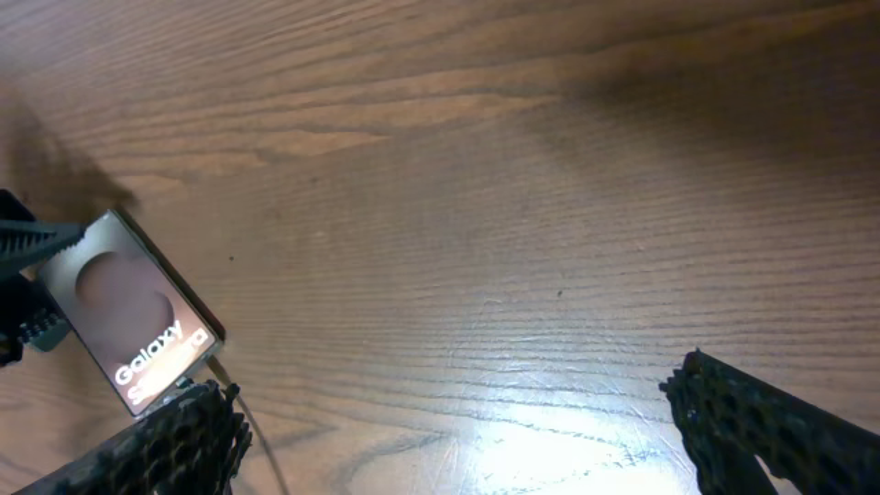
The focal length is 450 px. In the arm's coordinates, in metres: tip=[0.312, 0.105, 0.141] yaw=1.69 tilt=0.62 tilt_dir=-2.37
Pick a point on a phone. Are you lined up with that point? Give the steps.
Phone: at (147, 329)
Spot straight below the gripper: (551, 325)
Offset right in the picture: about -0.305 m
Offset up in the picture: about -0.020 m
Picture right, in the arm's axes = (cos(yaw), sin(yaw)) = (cos(1.69), sin(1.69)) = (-0.119, 0.993)
Picture up, in the arm's axes = (-sin(yaw), cos(yaw)) = (-0.993, -0.119)
Move = offset right * picture right + offset up * picture up = -0.305 * (-0.119, 0.993) + (-0.020) * (-0.993, -0.119) = (0.056, -0.300) m
Target = tip + move = (0.312, 0.105) + (0.056, -0.300) = (0.368, -0.195) m
Length of the move = sqrt(0.056^2 + (-0.300)^2) = 0.305 m
Lined up (within 0.02 m)? 0.305 >= 0.02, so no
